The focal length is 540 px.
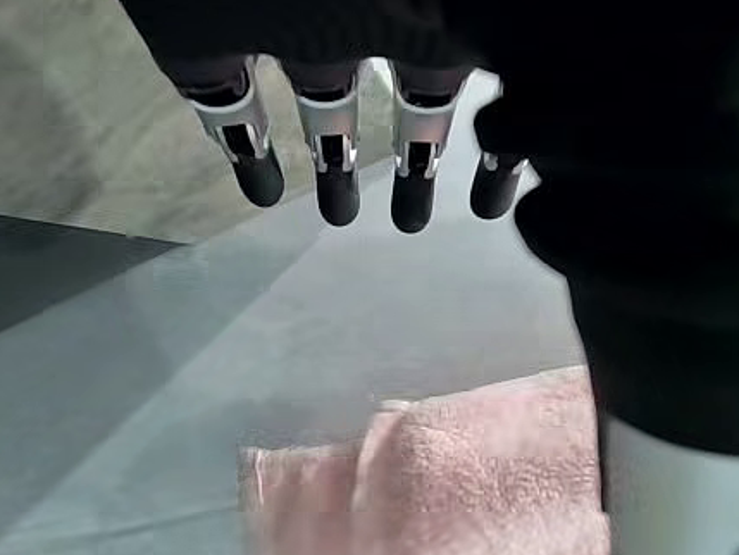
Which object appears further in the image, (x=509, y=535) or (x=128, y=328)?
(x=128, y=328)

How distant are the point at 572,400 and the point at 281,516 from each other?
0.598 ft

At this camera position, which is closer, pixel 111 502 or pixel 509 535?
pixel 509 535

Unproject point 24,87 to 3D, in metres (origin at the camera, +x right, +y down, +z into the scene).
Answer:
(-0.087, -0.048, 0.142)

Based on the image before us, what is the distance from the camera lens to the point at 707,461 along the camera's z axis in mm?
73

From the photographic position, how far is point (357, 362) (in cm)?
32.5

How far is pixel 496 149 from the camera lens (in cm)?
7.0

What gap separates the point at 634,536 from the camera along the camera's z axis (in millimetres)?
92

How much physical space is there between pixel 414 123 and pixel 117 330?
0.298 m

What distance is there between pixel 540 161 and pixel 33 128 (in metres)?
0.151

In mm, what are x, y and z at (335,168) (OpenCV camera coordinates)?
(-10, -32, 162)

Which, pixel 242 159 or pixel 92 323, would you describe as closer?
pixel 242 159

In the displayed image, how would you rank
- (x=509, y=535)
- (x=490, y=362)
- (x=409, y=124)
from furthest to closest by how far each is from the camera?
(x=490, y=362)
(x=509, y=535)
(x=409, y=124)

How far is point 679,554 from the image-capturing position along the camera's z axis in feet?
0.285

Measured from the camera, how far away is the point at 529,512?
0.758ft

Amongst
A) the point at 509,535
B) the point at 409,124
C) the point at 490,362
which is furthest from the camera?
the point at 490,362

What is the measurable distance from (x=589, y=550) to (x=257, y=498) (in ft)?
0.620

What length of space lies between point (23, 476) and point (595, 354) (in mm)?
432

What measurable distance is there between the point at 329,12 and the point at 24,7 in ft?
0.302

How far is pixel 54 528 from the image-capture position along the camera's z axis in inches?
14.84

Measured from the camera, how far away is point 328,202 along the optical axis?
171mm

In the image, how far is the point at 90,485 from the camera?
1.215 feet

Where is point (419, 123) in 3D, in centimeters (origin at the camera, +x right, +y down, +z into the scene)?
(1.3, -4.0, 14.2)
